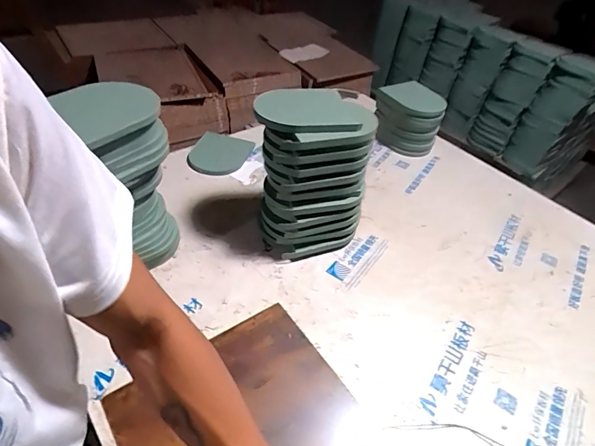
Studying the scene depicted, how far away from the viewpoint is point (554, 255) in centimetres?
87.2

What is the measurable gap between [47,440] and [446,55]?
4.986ft

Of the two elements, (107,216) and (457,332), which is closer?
(107,216)

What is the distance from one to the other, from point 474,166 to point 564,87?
0.52 m

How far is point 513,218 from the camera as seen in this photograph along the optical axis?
947mm

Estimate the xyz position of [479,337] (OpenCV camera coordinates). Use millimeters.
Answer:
(334, 210, 718)

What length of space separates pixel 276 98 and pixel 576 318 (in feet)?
2.38

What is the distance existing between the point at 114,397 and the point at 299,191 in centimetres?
43.9

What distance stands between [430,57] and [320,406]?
4.386 feet

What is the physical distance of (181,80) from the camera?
139.4cm

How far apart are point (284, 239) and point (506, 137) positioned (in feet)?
3.88

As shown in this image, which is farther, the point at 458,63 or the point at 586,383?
the point at 458,63

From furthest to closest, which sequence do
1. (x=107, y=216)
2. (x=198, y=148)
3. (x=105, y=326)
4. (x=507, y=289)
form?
(x=198, y=148)
(x=507, y=289)
(x=105, y=326)
(x=107, y=216)

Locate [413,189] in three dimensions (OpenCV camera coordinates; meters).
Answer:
(0.302, -0.087, 1.011)

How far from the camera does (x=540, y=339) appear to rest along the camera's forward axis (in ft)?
2.39

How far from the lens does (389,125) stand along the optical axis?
3.472ft

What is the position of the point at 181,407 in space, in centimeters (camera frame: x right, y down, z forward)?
(-11.2, 17.7, 37.6)

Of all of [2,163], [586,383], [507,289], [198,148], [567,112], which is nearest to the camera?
[2,163]

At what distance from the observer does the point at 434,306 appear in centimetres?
74.7

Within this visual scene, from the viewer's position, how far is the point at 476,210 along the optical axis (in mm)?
977

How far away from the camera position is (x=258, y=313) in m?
0.71

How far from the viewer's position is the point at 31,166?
0.23 metres
